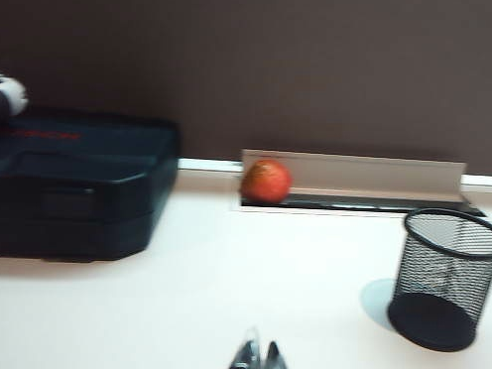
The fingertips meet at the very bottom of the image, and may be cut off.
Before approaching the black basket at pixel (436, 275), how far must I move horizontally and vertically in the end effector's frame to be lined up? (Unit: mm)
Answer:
right 119 mm and down 174 mm
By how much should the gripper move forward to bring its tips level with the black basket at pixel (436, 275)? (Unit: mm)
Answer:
228 mm
